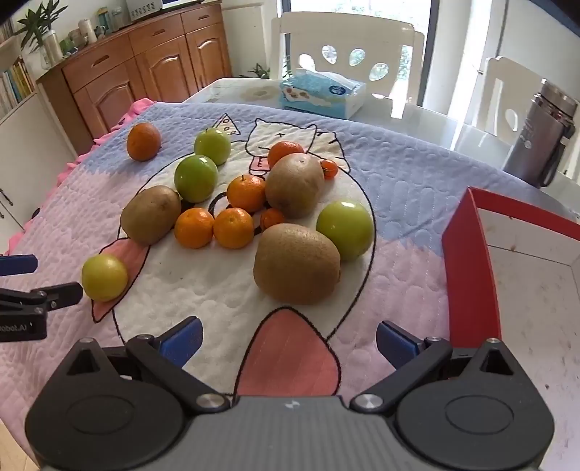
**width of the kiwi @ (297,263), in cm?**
About 6 centimetres, judging by the image.

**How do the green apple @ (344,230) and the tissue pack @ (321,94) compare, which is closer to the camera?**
The closer one is the green apple.

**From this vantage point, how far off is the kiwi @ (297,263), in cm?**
It's about 18 centimetres away.

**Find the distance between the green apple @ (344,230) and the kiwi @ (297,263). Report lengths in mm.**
Estimated: 49 millimetres.

